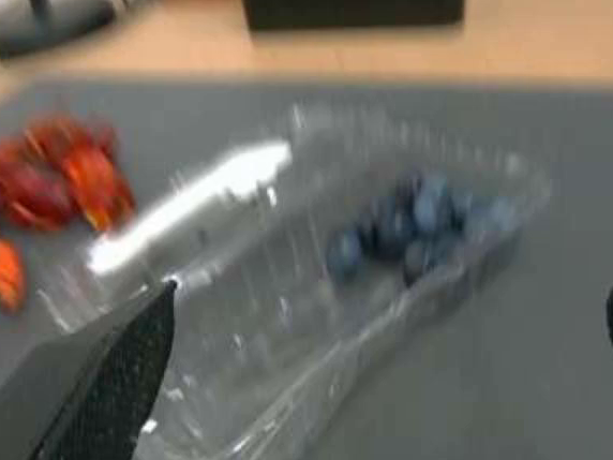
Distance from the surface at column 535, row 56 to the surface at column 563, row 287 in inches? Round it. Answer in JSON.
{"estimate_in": 9}
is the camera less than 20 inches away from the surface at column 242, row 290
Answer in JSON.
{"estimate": true}
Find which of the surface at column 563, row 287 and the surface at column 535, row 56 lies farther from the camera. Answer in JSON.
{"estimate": "surface at column 535, row 56"}
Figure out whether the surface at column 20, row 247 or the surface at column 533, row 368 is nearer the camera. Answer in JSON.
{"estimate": "surface at column 533, row 368"}
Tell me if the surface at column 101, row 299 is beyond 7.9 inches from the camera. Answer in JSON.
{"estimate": true}
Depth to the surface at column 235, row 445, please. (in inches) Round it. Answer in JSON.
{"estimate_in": 8}
